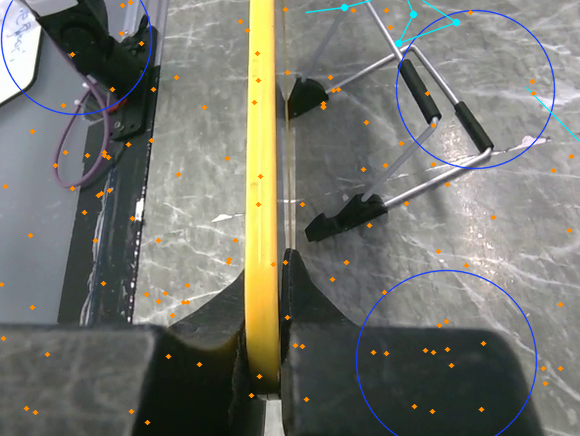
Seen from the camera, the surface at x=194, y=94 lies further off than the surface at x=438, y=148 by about 17 cm.
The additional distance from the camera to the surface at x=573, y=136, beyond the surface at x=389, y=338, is 27 cm.
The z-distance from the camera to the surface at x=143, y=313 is 42 cm.
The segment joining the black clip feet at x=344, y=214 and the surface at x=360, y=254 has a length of 4 cm.
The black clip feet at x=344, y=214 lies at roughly 35 cm from the camera.
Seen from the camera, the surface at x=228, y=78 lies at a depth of 50 cm.
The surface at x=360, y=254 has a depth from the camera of 34 cm.
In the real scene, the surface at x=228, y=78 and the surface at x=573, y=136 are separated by 38 cm, point to point.
